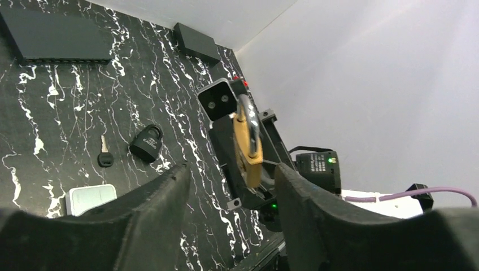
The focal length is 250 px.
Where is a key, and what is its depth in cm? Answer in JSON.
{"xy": [104, 153], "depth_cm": 45.3}
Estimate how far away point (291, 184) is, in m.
0.105
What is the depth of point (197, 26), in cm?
82.2
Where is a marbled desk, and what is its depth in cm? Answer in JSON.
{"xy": [50, 113], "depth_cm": 41.8}
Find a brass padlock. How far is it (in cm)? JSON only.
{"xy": [248, 147], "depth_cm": 13.3}
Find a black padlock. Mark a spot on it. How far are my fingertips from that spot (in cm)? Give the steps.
Where the fingertips would meet: pixel (231, 167), depth ≈ 14.9 cm
Black padlock: pixel (147, 142), depth ≈ 50.4 cm
Forward = object depth − fingertip depth = 50.4 − 14.9 = 35.5 cm
Right of the fingertips ≈ -17.9 cm
Down from the fingertips ≈ -0.8 cm
Straight-line distance = √(forward² + right² + down²) = √(35.5² + (-17.9)² + (-0.8)²) = 39.8 cm
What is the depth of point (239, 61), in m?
1.044
